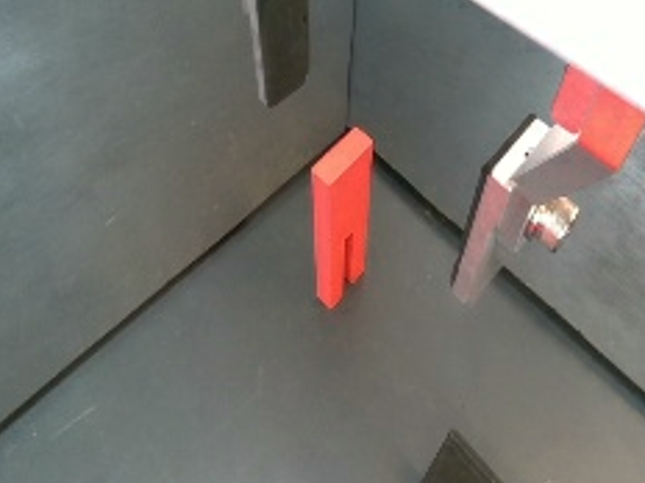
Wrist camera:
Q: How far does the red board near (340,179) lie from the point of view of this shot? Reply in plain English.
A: The camera is separated from the red board near (340,179) by 26 cm.
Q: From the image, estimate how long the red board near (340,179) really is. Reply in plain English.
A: Measured end to end, the red board near (340,179) is approximately 10 cm.
